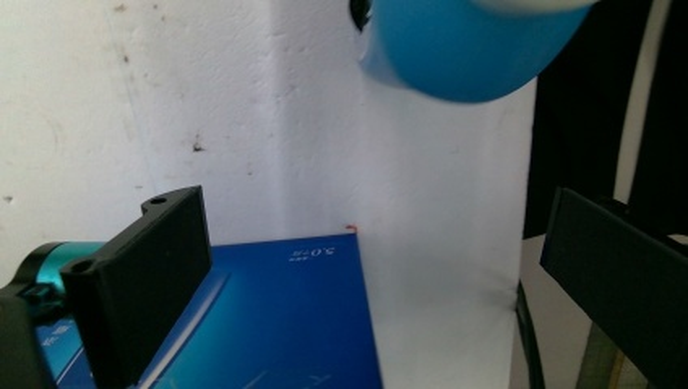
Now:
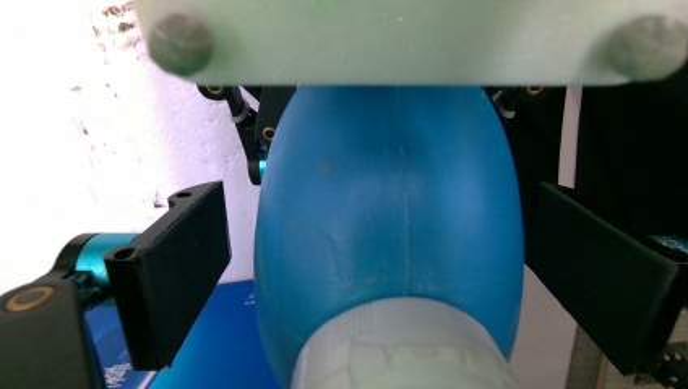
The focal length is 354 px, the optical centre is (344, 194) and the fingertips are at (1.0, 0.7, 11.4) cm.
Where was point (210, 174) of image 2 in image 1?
[258, 115]
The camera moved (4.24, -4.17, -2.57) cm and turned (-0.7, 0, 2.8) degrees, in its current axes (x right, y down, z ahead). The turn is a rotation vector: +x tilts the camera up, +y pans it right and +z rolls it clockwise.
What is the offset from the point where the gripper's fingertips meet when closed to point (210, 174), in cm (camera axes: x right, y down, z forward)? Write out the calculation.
Match in image 1: (258, 115)
Lens distortion: small
Without the rotation = (258, 115) rotated by (0.7, 0, -2.8) degrees = (254, 115)
Disparity in y = 115 - 174 = -59 px
Pixels from centre = 115 - 194 = -79 px
Depth = (focal length * move down - pixels from centre * move ahead) / disparity = (354 * (-4.17) - (-79) * (-2.57)) / (-59) = (-1476.18 - 203.03) / (-59) = -1679.21 / (-59) = 28.5 cm
Right of the camera = (x - centre x) * depth / focal length = (210 - 344) * 28.5 / 354 = -10.8 cm
Down from the camera = (y - centre y) * depth / focal length = (174 - 194) * 28.5 / 354 = -1.6 cm
Offset = (right, down, depth) - fingertips = (-10.8, -1.6, 28.5) - (1.0, 0.7, 11.4) = (-11.8, -2.3, 17.1) cm
Would closing now pinch that exact spot? no
